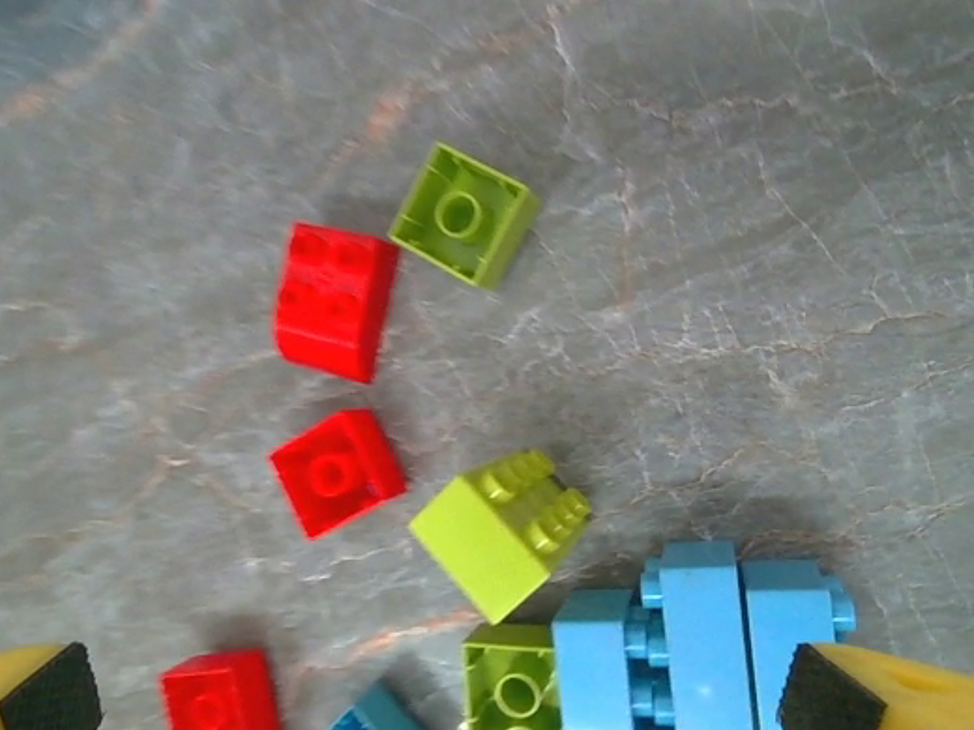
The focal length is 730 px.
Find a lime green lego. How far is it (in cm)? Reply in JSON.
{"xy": [467, 216], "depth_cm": 22.1}
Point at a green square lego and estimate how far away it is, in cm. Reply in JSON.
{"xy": [512, 697], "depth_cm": 21.8}
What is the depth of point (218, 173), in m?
0.269
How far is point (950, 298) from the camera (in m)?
0.191
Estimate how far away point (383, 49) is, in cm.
24.4
